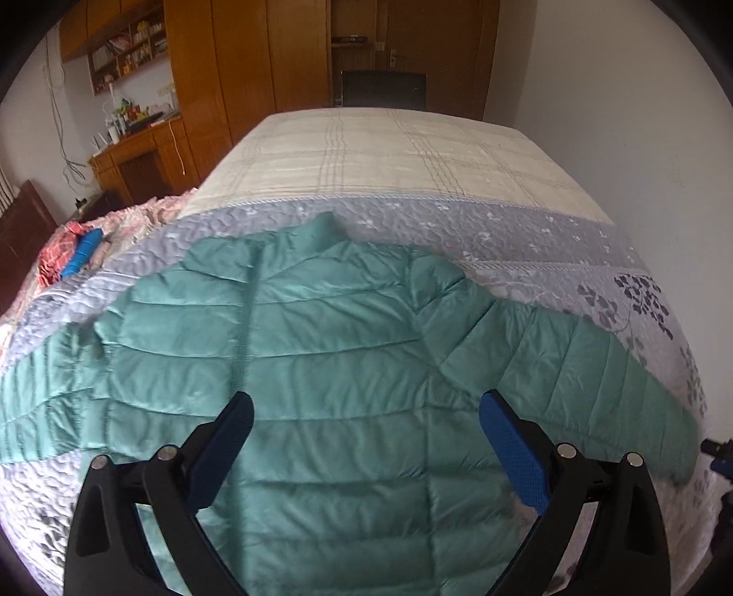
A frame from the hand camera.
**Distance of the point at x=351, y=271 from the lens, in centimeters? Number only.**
28

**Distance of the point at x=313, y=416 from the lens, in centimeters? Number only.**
21

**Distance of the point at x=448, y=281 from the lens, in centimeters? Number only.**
28

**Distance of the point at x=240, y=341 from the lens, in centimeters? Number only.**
25

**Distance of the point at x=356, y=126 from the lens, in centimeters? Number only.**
68

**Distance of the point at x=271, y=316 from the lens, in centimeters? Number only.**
27

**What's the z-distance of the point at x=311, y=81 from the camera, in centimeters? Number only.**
135

